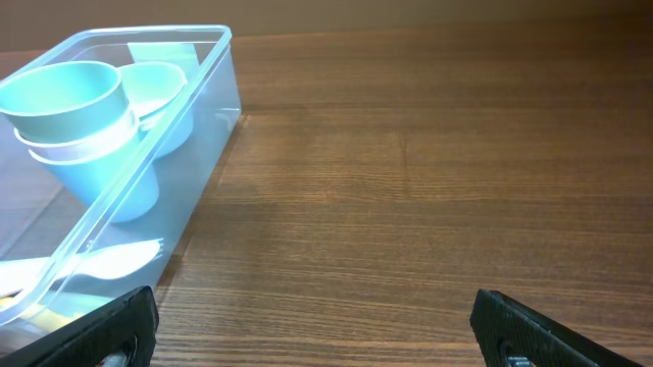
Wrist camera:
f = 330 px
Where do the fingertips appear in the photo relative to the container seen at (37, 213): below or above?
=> Below.
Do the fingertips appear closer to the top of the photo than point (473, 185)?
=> No.
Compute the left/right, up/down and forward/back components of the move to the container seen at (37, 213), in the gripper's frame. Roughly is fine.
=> 27 cm to the left, then 9 cm down, then 20 cm forward.
